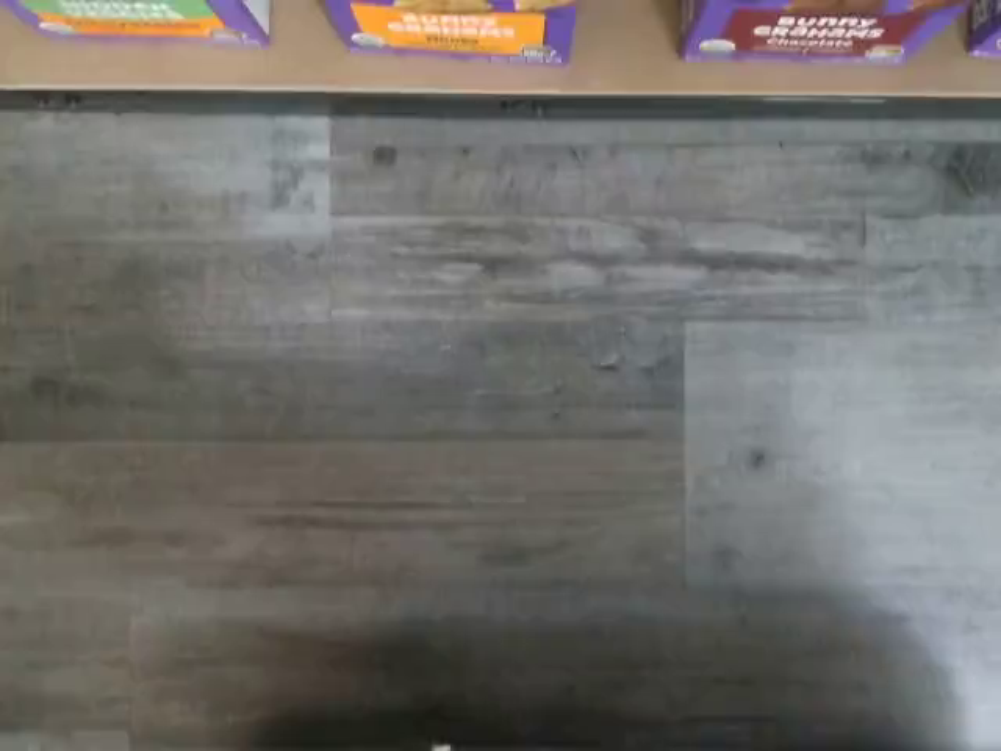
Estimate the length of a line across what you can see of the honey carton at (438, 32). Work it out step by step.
Physical size: about 13.7 cm
Edge pixels: (338, 32), (573, 32)
Size in pixels = 573 - 338 = 235 px
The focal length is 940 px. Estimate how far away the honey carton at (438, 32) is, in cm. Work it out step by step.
Depth = focal length * physical size / size in pixels = 940 * 13.7 / 235 = 54.8 cm
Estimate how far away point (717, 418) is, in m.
0.66
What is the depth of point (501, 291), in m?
0.66
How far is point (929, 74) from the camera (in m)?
0.59
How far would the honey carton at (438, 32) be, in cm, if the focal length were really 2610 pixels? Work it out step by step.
Depth = focal length * physical size / size in pixels = 2610 * 13.7 / 235 = 152.2 cm
